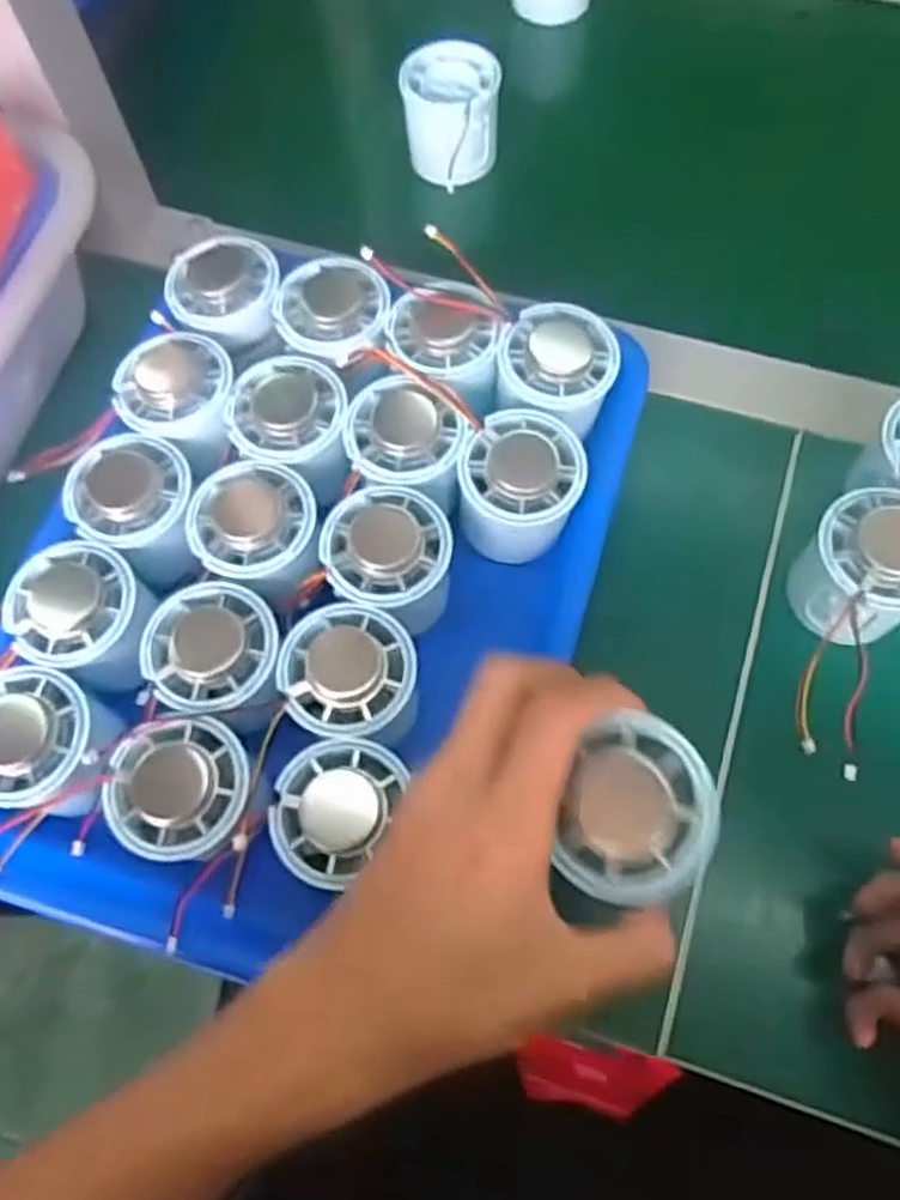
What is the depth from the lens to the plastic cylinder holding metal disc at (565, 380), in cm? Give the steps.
Opposite edges: (579, 306), (538, 410)
Real size across the line of sight ~ 5.3 cm
Apparent size = sqrt((579 - 538)**2 + (410 - 306)**2) = 112 px
Focal length ~ 870 px
Depth = focal length * real size / apparent size = 870 * 5.3 / 112 = 41.2 cm
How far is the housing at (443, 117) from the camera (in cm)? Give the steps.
Opposite edges: (451, 40), (451, 194)
Real size across the line of sight ~ 8.9 cm
Apparent size = 194 - 40 = 154 px
Depth = focal length * real size / apparent size = 870 * 8.9 / 154 = 50.3 cm
